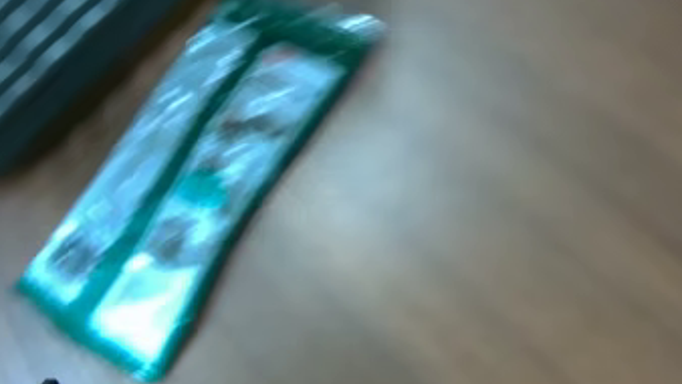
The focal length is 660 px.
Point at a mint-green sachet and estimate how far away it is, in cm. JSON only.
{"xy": [120, 275], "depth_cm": 45.1}
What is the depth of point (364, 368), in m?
0.404
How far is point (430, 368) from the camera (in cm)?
39.5
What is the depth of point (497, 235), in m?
0.414
